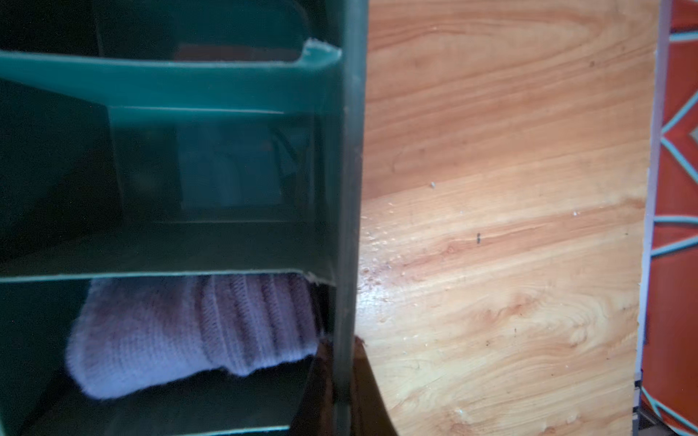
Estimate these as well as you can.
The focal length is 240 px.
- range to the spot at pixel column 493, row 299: 7.0 inches
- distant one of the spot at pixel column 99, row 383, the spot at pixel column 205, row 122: the spot at pixel column 205, row 122
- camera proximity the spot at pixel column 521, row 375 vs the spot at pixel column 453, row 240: the spot at pixel column 453, row 240
